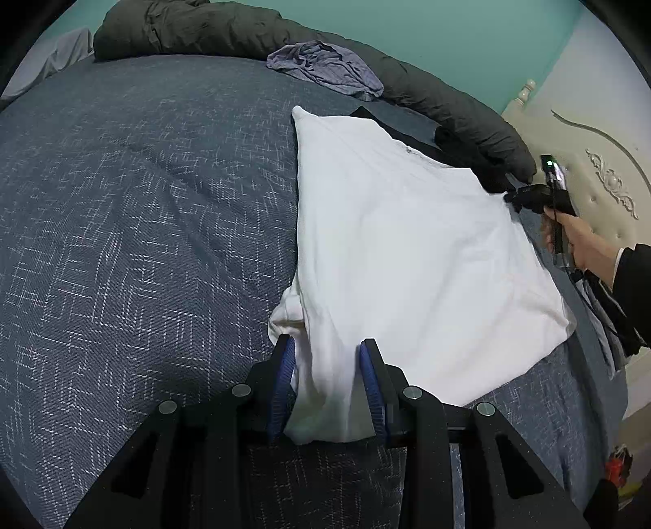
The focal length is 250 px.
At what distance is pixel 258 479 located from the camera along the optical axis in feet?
0.24

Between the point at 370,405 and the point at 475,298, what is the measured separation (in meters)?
0.14

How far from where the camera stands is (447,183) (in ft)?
0.99

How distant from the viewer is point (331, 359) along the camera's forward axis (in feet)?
0.35

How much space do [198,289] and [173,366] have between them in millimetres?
38

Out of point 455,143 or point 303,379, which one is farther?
point 455,143

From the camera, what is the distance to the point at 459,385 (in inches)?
5.12

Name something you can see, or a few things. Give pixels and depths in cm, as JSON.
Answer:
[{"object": "blue-grey bedspread", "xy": [143, 224], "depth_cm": 10.9}, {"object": "white garment", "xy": [407, 252], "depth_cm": 17.3}]

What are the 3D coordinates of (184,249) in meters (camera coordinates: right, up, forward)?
(-0.071, 0.014, 0.113)

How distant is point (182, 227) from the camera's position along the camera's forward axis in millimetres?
119

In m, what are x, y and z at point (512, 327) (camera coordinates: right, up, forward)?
(0.172, -0.047, 0.181)

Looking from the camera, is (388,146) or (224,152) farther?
(388,146)

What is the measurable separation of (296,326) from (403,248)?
0.10m

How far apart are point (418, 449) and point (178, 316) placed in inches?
4.02

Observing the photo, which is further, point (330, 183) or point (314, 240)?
point (330, 183)

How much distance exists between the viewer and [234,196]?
0.15m

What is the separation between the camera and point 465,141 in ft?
1.70

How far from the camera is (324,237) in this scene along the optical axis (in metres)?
0.15
